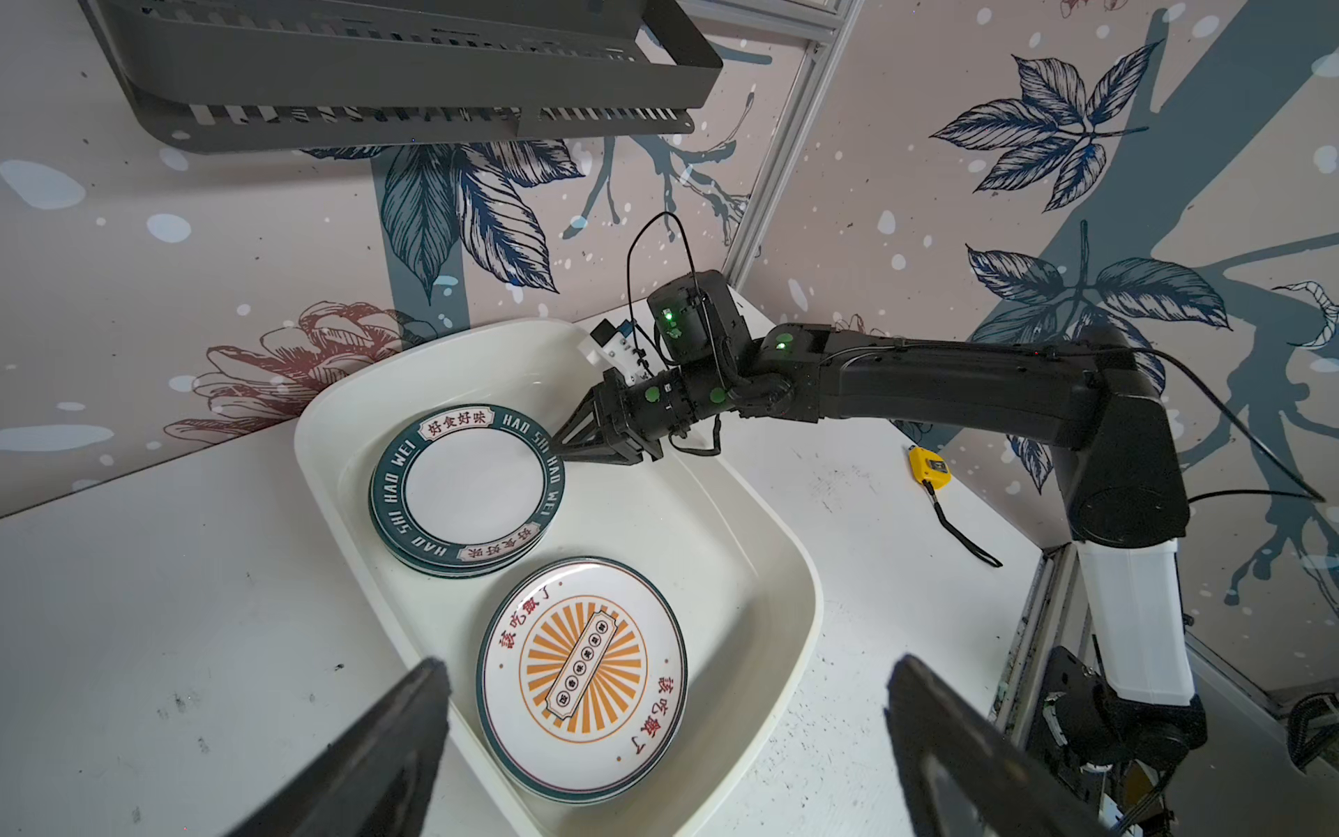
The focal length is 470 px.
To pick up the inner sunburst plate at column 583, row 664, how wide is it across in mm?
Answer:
179 millimeters
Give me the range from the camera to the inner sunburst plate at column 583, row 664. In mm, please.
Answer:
423 millimeters
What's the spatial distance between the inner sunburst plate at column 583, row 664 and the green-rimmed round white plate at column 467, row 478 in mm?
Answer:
213 millimeters
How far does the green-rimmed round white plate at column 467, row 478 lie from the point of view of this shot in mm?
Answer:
497 millimeters
